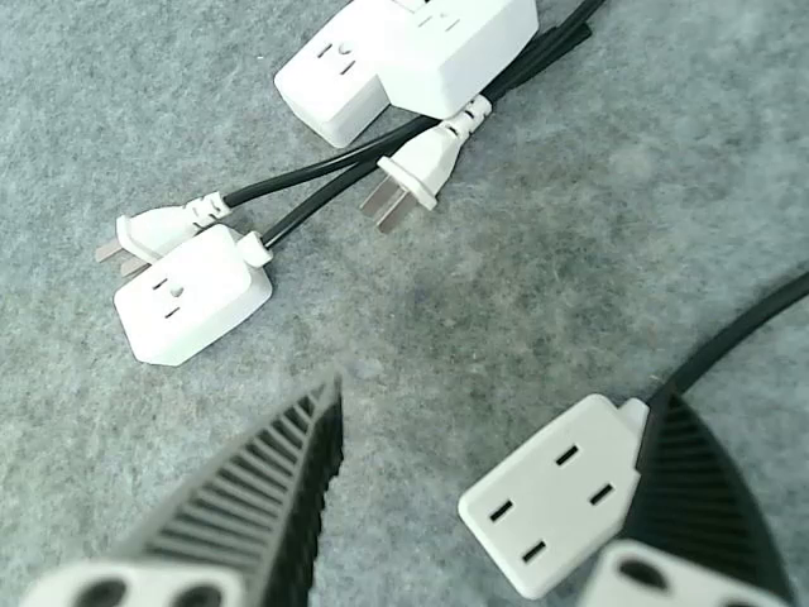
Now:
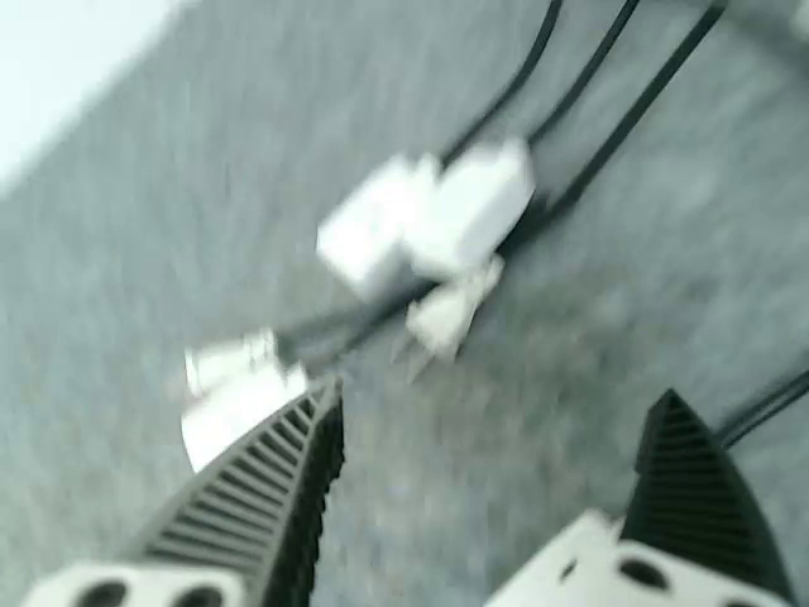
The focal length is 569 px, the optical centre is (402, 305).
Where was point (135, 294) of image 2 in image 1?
[61, 148]
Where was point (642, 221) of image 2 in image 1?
[674, 60]
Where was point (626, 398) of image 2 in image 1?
[640, 269]
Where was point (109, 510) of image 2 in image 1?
[37, 392]
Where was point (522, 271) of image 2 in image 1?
[525, 120]
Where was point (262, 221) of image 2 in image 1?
[211, 61]
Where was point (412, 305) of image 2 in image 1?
[386, 158]
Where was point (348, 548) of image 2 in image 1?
hidden
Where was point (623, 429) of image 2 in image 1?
[634, 303]
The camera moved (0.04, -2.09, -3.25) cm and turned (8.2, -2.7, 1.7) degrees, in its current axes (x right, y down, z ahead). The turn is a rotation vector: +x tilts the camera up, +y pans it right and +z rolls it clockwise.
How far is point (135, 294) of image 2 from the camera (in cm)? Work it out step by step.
Same point in image 1: (61, 148)
Lens distortion: small
Corrected for the turn = (61, 148) rotated by (-8.2, 2.7, -1.7) degrees = (102, 245)
Shift in y = 245 − 294 = -49 px
Pixels from centre = 245 − 305 = -60 px
Depth = (focal length × move down − pixels from centre × move ahead) / shift = (569 × (-2.09) − (-60) × (-3.25)) / (-49) = (-1189.21 − 195) / (-49) = -1384.21 / (-49) = 28.2 cm
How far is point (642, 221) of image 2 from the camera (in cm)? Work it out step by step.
Same point in image 1: (674, 60)
Lens distortion: small
Corrected for the turn = (674, 60) rotated by (-8.2, 2.7, -1.7) degrees = (687, 139)
Shift in y = 139 − 221 = -82 px
Pixels from centre = 139 − 305 = -166 px
Depth = (focal length × move down − pixels from centre × move ahead) / shift = (569 × (-2.09) − (-166) × (-3.25)) / (-82) = (-1189.21 − 539.5) / (-82) = -1728.71 / (-82) = 21.1 cm
